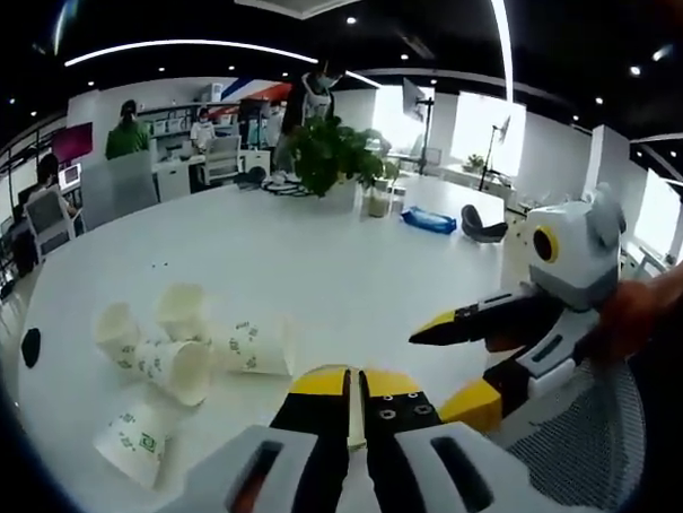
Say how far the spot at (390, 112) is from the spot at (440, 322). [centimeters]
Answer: About 600.8 cm, straight-line.
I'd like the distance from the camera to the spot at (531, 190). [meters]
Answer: About 3.623 m from the camera.
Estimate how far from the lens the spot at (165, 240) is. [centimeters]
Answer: About 51.6 cm from the camera.
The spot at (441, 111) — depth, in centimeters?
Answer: Approximately 431.4 cm.
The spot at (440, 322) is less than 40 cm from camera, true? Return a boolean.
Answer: True
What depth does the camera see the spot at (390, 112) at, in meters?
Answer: Somewhere near 4.927 m.
